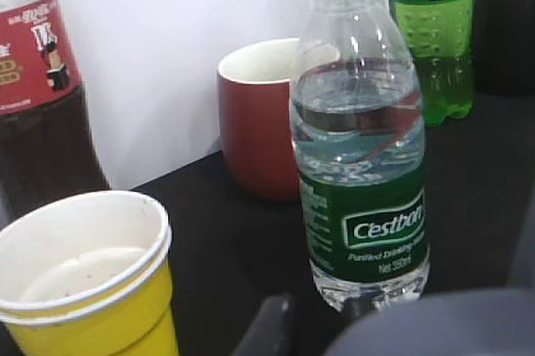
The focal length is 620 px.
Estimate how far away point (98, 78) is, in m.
0.395
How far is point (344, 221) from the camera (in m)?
0.266
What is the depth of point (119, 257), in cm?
27.0
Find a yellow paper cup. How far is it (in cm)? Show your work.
Location: (101, 342)
Endpoints: (7, 326), (169, 312)
Apparent size = √((169 - 7)² + (326 - 312)²) = 163 px
Physical size ≈ 5.6 cm
Depth = focal length · physical size / apparent size = 620 · 5.6 / 163 = 21.3 cm
